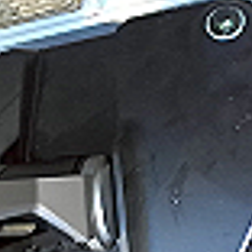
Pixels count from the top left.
* **real distance the surface at (104, 163) to the surface at (234, 150):** 17.8 centimeters
* **greater camera distance (the surface at (46, 63), the surface at (104, 163)):** The surface at (46, 63)
* **lens-to-surface at (59, 37) distance:** 77.0 centimeters
* **depth of the surface at (150, 46):** 47.0 centimeters
* **the surface at (208, 240) observed depth:** 37.4 centimeters
* **lens-to-surface at (234, 150) distance:** 39.4 centimeters
* **depth of the surface at (76, 130):** 49.9 centimeters
